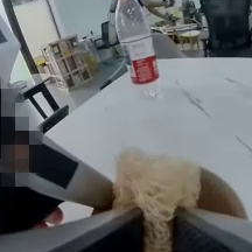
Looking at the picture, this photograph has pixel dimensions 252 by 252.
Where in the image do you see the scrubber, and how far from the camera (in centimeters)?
(156, 191), 9.4 centimeters

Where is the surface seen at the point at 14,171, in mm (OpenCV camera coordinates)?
(-67, 26, 98)

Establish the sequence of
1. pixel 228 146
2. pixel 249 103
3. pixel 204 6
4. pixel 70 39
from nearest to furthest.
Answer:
pixel 228 146
pixel 249 103
pixel 204 6
pixel 70 39

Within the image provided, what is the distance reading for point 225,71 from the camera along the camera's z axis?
1.222ft

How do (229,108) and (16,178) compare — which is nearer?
(16,178)

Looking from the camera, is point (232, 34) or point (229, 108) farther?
point (232, 34)

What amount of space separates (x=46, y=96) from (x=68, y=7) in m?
3.899

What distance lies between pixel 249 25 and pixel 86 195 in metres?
1.997

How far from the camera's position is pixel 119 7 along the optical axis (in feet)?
0.944

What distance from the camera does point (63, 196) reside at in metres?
0.112

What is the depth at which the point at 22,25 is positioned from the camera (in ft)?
11.407

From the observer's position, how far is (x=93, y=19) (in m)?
4.268

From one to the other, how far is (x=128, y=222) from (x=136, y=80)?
0.303 m

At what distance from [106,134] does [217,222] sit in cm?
25.5

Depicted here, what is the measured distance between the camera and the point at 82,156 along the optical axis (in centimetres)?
28.2

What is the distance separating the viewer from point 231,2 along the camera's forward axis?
4.225ft

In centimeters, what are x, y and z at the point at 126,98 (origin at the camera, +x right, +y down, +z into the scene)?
(0.0, -6.3, 40.4)

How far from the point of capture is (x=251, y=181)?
0.504ft
